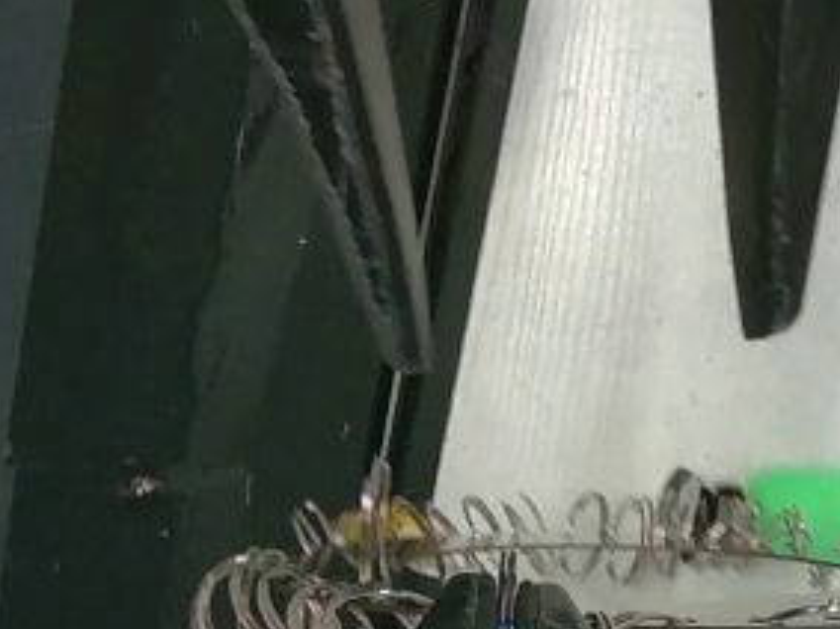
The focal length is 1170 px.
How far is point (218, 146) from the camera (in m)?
0.390
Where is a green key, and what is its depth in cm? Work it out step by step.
Position in the image: (835, 499)
Edge pixels: (811, 467), (811, 556)
Apparent span = 556 - 467 = 89 px
Actual span: about 2.7 cm
Distance from the camera = focal length * actual span / apparent span = 1170 * 2.7 / 89 = 35.5 cm
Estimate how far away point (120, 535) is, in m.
0.406
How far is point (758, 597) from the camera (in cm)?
36.2
